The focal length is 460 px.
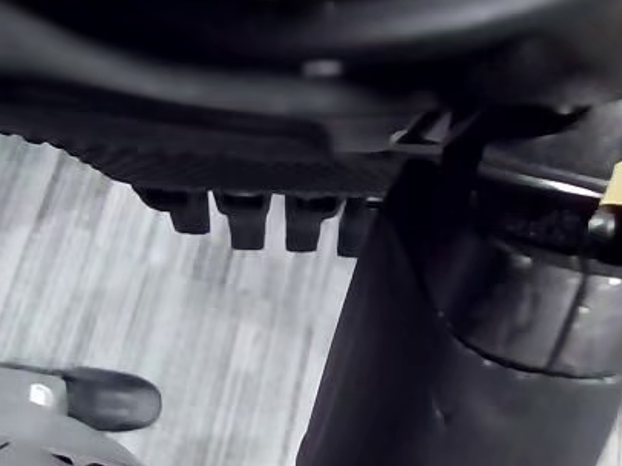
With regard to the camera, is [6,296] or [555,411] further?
[6,296]

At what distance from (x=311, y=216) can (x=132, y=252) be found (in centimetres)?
53.9

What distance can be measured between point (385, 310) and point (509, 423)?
0.019m

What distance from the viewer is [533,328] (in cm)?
4.6

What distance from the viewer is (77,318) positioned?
1.852 ft

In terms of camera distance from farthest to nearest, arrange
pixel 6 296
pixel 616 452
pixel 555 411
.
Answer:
pixel 616 452 → pixel 6 296 → pixel 555 411

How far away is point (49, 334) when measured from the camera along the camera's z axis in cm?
54.9

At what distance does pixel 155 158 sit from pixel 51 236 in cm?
59.0

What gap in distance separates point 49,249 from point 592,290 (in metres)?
0.642

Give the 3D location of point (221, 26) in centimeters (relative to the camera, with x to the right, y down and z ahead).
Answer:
(-0.9, -1.9, 4.6)

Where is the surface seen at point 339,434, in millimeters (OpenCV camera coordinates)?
(4, 28, 61)

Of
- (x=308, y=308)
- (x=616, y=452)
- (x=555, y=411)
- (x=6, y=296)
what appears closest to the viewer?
(x=555, y=411)

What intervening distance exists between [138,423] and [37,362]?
0.144 meters

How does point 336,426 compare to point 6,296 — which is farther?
point 6,296

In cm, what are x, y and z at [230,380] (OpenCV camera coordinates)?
(-11.4, 20.5, 60.6)

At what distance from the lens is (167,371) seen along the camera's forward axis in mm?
582

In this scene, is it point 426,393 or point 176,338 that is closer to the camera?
point 426,393

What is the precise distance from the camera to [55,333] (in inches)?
21.73

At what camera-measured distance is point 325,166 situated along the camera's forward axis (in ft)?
0.246

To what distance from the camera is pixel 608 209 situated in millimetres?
58

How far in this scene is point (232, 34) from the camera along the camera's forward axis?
1.84 inches

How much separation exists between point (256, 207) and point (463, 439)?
0.089m

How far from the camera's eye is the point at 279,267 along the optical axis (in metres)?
0.674
